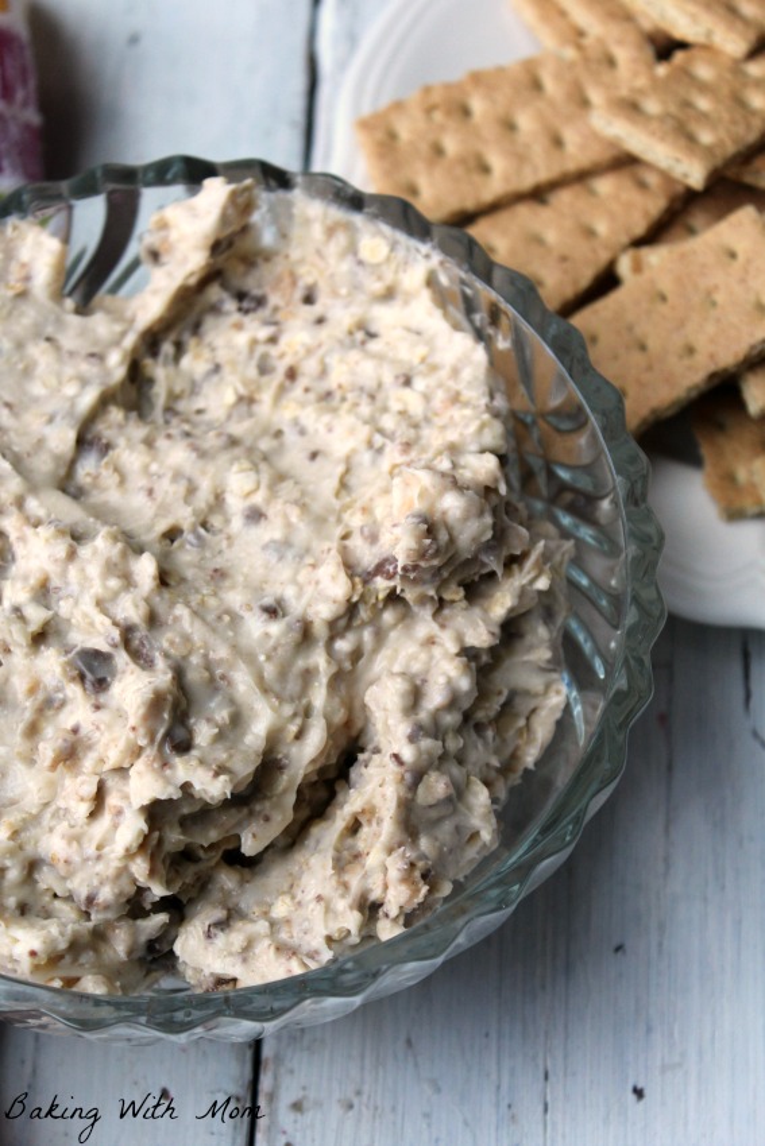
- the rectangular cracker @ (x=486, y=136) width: 3.1 centimetres
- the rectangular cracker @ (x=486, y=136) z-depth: 44.7 centimetres
